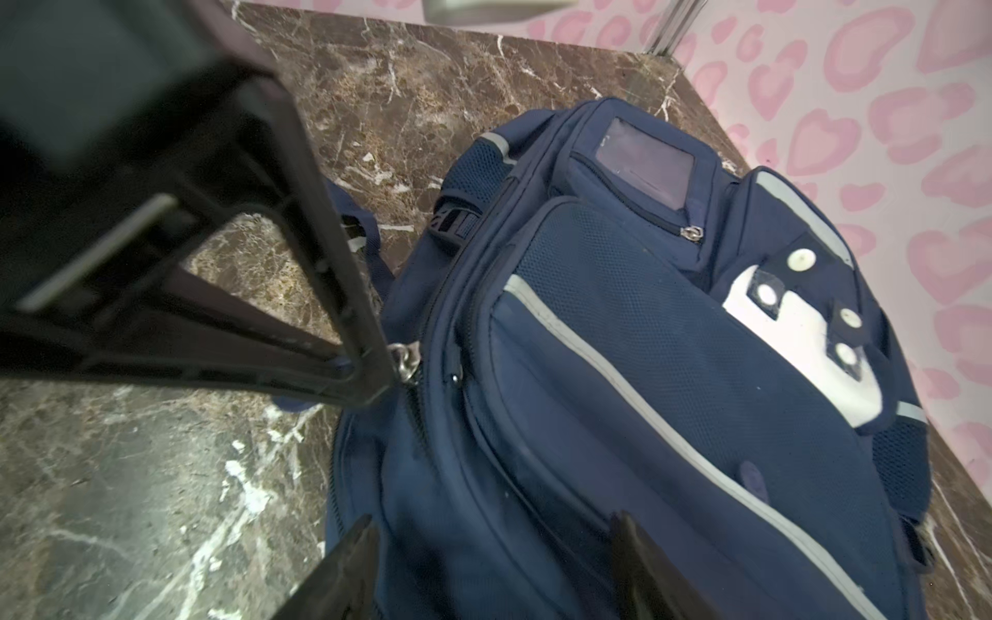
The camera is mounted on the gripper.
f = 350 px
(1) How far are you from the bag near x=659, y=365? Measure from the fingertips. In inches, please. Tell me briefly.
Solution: Distance from the fingertips to the bag: 4.2 inches.
